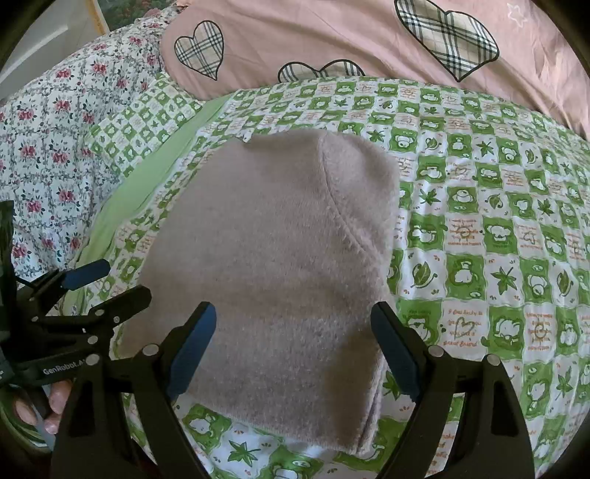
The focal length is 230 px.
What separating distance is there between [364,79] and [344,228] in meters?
0.377

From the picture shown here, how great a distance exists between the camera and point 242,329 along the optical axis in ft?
0.487

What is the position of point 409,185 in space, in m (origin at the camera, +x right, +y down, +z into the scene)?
(0.139, -0.069, 0.239)

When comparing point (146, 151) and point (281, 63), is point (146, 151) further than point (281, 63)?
Yes

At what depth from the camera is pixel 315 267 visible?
0.154 metres

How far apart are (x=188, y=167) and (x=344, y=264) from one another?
1.292ft

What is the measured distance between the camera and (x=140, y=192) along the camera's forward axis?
0.429 metres

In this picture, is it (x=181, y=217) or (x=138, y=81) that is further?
(x=138, y=81)

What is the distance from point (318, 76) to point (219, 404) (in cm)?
57.5

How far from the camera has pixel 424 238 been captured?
19.6 centimetres

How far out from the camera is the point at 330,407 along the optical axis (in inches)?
4.33

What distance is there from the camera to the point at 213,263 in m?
0.171

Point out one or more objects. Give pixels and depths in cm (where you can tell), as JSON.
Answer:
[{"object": "floral sheet", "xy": [48, 140]}, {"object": "garment", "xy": [280, 258], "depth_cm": 16.3}]

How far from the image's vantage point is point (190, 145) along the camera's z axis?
0.450 metres

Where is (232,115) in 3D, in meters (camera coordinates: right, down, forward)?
(-0.139, -0.295, 0.455)

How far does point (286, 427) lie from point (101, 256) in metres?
0.444

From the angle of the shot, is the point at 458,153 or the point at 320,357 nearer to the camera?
the point at 320,357

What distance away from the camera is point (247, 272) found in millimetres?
162
